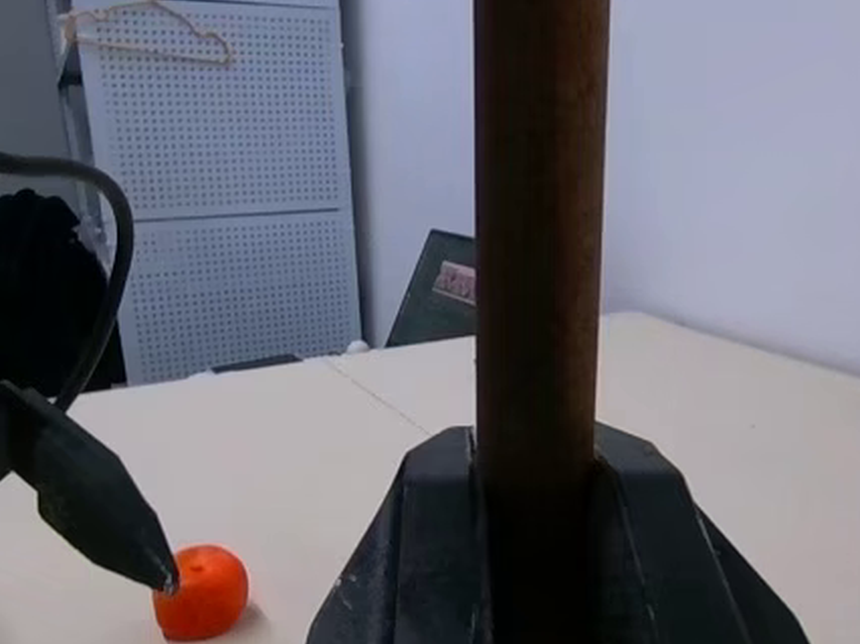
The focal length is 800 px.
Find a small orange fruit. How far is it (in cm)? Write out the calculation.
Location: (208, 600)
Opposite edges: (200, 546), (200, 638)
Size in pixels = 638 - 546 = 92 px
Physical size ≈ 4.0 cm
Depth = focal length · physical size / size in pixels = 800 · 4.0 / 92 = 34.8 cm
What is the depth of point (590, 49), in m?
0.070
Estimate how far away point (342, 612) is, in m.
0.068
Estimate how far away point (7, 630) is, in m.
0.351
